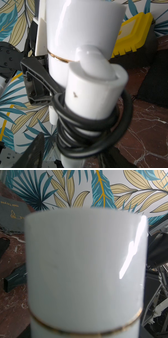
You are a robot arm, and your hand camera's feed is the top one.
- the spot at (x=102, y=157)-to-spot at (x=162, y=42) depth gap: 442mm
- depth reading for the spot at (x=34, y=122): 560mm
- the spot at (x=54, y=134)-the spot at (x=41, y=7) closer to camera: the spot at (x=41, y=7)
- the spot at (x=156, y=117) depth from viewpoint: 368mm
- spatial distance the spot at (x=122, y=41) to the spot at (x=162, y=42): 232mm
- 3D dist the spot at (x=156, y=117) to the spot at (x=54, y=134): 577mm
